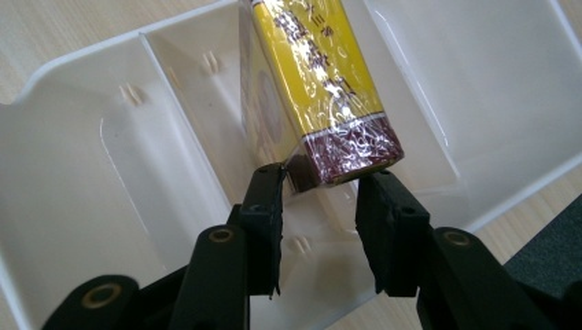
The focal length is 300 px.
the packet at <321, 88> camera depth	7.3 centimeters.
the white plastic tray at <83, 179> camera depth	15.2 centimeters.
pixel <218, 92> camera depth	18.9 centimeters.
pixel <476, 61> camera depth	17.4 centimeters.
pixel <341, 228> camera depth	19.3 centimeters.
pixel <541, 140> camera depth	15.5 centimeters.
